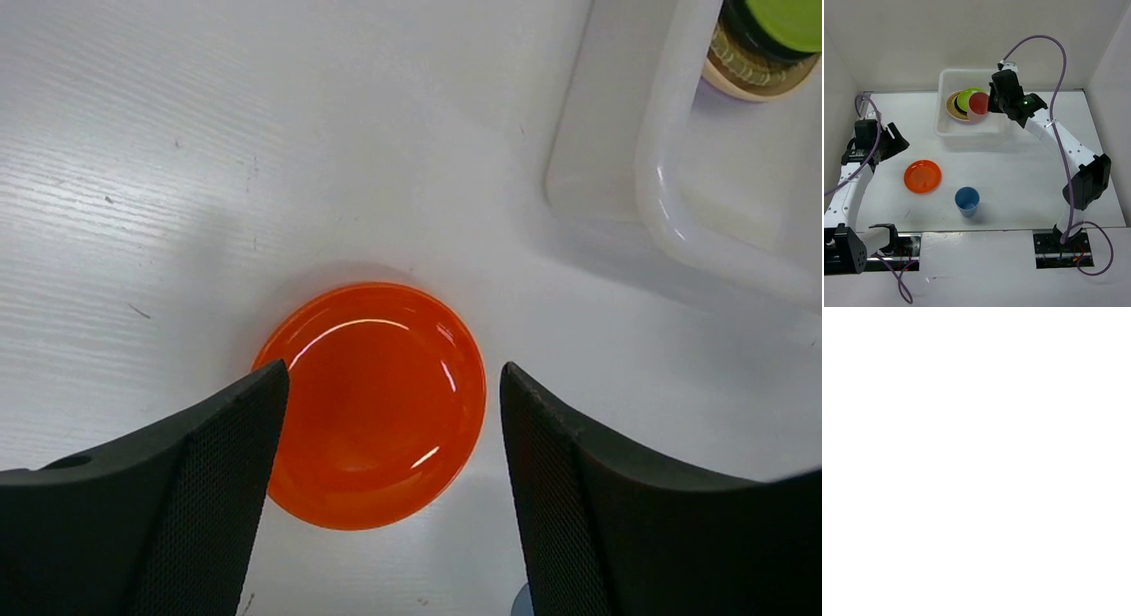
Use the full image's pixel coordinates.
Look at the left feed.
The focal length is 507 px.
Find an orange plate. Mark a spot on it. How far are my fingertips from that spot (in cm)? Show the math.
Where the fingertips would meet: pixel (390, 369), depth ~ 14.9 cm
Orange plate: pixel (373, 404), depth ~ 30.9 cm
Forward = object depth - fingertip depth = 30.9 - 14.9 = 16.0 cm
Right of the fingertips ~ -1.6 cm
Down from the fingertips ~ 4.0 cm
Total distance = sqrt(forward**2 + right**2 + down**2) = sqrt(16.0**2 + (-1.6)**2 + 4.0**2) = 16.6 cm
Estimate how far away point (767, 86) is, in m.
0.355
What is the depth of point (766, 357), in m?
0.457
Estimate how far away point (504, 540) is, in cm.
36.7
